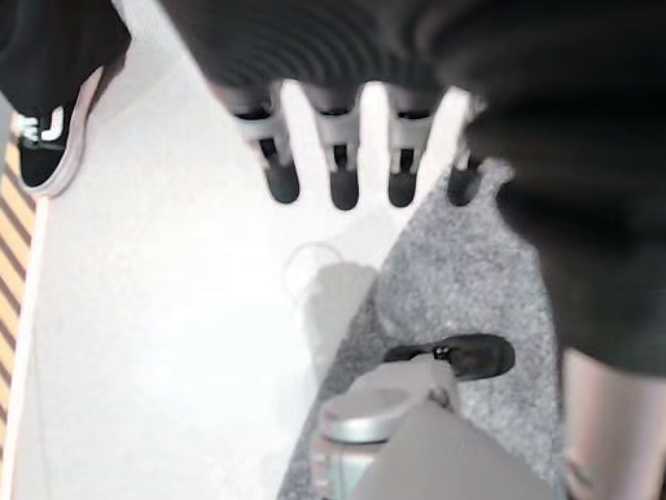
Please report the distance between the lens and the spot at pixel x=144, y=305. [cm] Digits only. 74.6
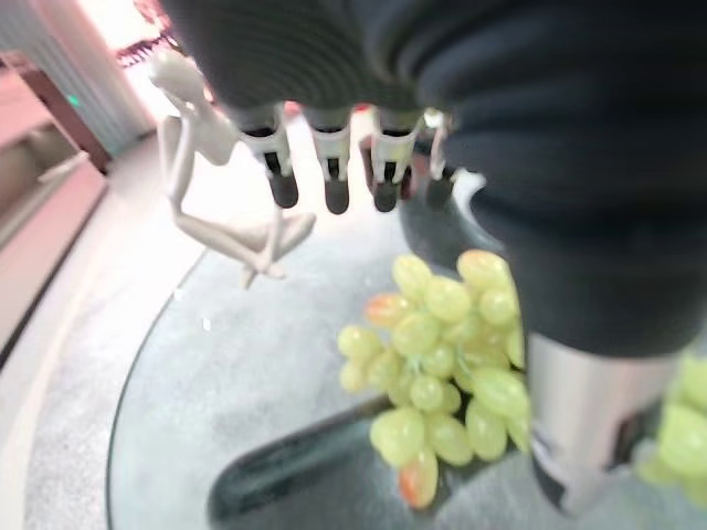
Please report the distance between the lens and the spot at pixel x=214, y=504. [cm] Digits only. 21.7
